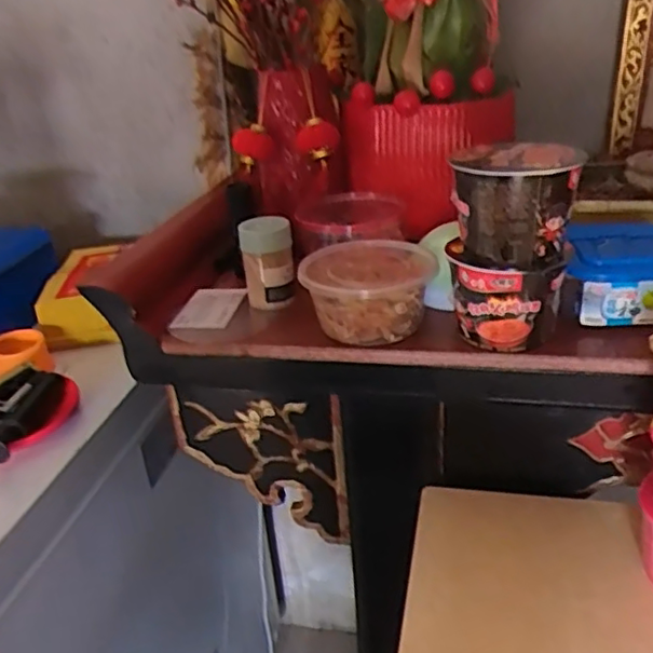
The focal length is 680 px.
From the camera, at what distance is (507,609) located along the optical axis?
20.63 inches

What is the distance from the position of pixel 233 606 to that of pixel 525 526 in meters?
0.974

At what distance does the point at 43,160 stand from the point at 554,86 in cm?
87.0

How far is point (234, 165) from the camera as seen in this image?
1.064m

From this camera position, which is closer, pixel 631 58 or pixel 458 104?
pixel 458 104

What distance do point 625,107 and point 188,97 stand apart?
0.656m

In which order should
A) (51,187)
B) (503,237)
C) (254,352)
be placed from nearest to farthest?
(503,237) < (254,352) < (51,187)

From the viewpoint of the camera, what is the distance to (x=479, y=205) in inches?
19.18

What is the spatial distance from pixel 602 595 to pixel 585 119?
2.297 ft

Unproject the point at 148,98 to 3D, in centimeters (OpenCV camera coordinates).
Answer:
(-30.3, -38.7, 114.9)

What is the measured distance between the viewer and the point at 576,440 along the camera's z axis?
24.28 inches

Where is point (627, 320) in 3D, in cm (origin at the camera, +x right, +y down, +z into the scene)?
(24.8, -0.5, 55.7)

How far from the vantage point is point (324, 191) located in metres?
0.725

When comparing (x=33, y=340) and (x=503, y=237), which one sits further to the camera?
(x=33, y=340)

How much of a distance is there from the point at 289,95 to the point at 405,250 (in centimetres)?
23.6

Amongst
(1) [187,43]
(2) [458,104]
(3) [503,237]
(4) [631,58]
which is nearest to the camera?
(3) [503,237]

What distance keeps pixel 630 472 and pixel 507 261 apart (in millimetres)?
248

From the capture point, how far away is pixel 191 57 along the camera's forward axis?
1.021 meters

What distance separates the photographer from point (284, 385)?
62.0 cm

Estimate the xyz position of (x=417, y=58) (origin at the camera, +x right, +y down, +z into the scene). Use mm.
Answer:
(91, -268, 675)

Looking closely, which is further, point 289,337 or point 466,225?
point 289,337

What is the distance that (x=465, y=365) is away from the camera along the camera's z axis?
0.552 meters

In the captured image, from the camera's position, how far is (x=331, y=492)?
0.701 m
